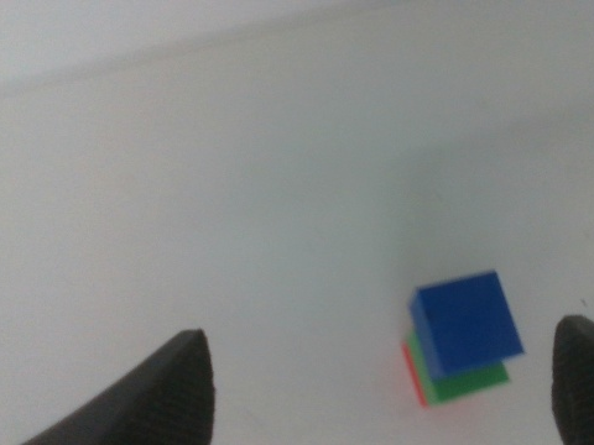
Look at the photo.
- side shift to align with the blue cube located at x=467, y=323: 5.2 cm to the right
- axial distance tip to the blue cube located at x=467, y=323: 18.3 cm
